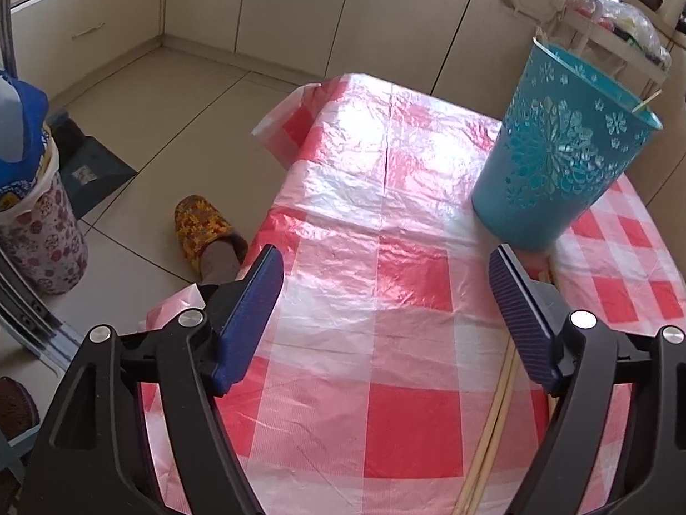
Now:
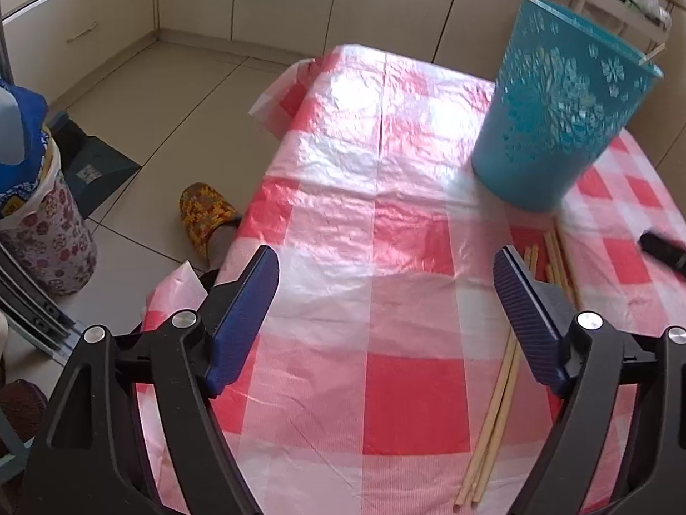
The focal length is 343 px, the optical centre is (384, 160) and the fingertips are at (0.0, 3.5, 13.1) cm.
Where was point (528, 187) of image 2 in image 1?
[526, 228]
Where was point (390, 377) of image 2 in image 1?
[391, 406]
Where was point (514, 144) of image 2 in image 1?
[515, 188]
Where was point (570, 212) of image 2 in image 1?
[564, 252]
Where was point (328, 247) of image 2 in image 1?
[334, 280]
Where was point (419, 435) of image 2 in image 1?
[416, 460]
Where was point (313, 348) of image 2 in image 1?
[320, 378]
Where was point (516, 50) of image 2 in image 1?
[524, 98]
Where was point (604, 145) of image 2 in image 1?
[601, 191]
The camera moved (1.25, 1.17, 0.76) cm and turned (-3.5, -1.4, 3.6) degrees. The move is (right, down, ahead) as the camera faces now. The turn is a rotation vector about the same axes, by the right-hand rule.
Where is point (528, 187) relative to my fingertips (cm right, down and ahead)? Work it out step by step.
In image 1: (526, 228)
Lens distortion: too large to triangulate
Depth ≈ 26.7 cm
Right of the camera ≈ 12.0 cm
Down from the camera ≈ 2.3 cm
From the fingertips = (right, down, depth) − fingertips = (12.0, 2.3, 26.7) − (0.0, 3.5, 13.1) = (12.0, -1.2, 13.6) cm
Would closing now pinch that exact spot? no
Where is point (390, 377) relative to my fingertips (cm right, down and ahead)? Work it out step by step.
In image 1: (391, 406)
Lens distortion: too large to triangulate
Depth ≈ 15.0 cm
Right of the camera ≈ 0.3 cm
Down from the camera ≈ 11.1 cm
From the fingertips = (right, down, depth) − fingertips = (0.3, 11.1, 15.0) − (0.0, 3.5, 13.1) = (0.3, 7.6, 1.9) cm
Would closing now pinch that exact spot? no
